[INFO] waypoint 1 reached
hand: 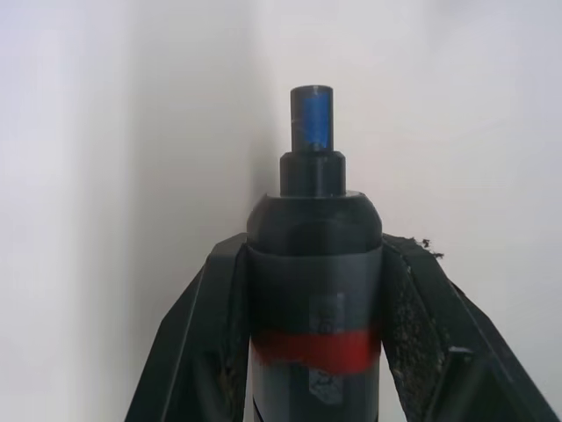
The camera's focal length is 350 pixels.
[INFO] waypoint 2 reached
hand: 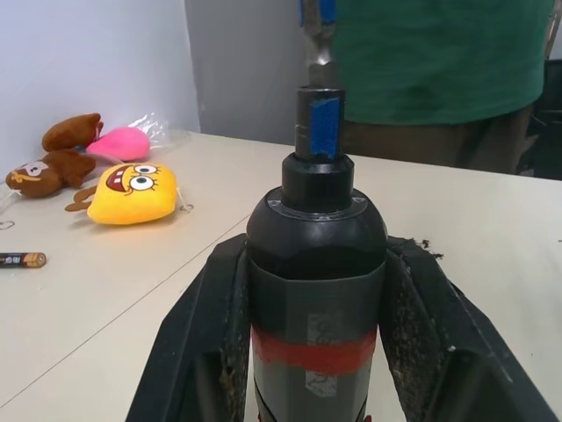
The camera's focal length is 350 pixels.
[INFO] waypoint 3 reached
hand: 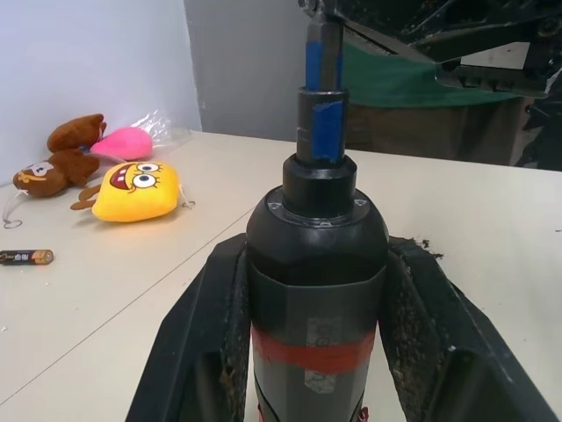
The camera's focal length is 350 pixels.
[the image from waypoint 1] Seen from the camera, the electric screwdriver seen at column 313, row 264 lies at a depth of 7.3 cm.
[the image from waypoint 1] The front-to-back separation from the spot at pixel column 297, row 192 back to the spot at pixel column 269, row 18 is 6.9 cm.
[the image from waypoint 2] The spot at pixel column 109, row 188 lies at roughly 35.9 cm from the camera.
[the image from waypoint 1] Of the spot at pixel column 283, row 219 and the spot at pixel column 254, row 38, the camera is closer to the spot at pixel column 283, row 219.
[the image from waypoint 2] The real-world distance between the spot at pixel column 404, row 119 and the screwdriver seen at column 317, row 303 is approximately 57.0 cm.
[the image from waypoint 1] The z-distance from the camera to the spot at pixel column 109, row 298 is 12.8 cm.
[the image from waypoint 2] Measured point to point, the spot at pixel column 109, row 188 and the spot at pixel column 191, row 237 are 10.0 cm apart.
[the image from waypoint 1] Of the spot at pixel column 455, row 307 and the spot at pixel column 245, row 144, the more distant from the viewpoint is the spot at pixel column 245, row 144.
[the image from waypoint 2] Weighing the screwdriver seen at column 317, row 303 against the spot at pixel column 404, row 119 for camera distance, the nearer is the screwdriver seen at column 317, row 303.
